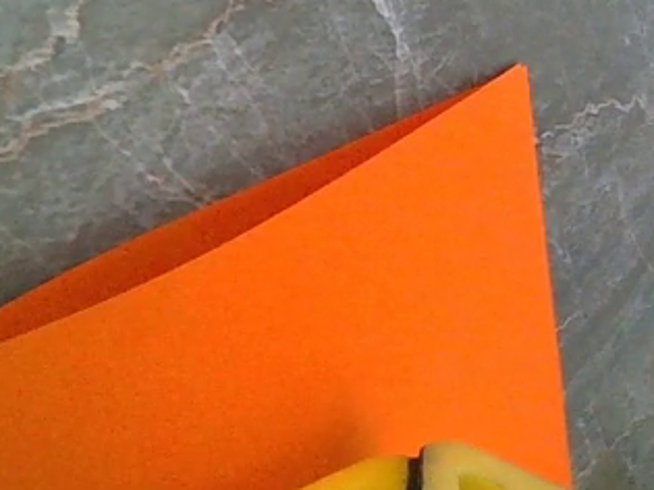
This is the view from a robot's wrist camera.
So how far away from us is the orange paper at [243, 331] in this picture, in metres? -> Around 0.095m
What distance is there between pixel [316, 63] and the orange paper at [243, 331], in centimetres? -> Around 3.3cm
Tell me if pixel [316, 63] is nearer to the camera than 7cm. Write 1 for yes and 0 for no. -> 0
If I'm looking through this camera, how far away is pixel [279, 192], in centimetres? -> Around 9.7cm
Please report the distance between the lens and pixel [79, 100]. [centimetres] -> Around 8.1cm
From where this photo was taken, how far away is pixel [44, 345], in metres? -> Around 0.081m
